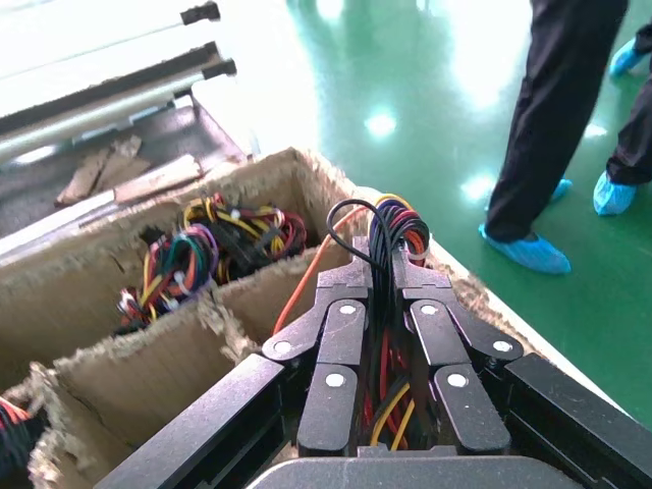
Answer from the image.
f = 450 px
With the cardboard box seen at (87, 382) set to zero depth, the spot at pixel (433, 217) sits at 1.38 m.
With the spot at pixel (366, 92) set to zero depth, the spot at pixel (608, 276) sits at -1.05 m.
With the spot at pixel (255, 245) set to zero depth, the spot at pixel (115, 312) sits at 0.06 m.
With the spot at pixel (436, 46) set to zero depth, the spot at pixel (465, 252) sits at -1.18 m.
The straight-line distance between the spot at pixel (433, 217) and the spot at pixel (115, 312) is 1.43 m.
